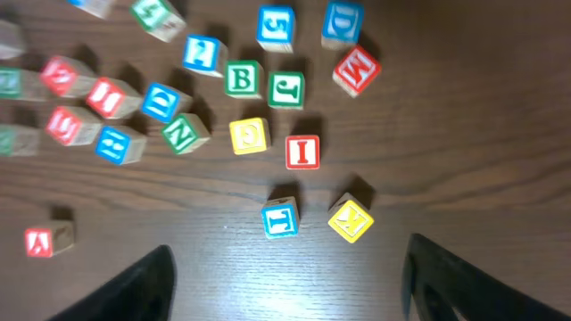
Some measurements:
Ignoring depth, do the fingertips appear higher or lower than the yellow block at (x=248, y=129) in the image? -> lower
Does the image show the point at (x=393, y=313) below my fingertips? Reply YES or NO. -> YES
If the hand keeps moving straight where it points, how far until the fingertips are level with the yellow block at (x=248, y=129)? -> about 0.178 metres
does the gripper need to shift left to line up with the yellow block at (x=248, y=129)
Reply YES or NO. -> YES
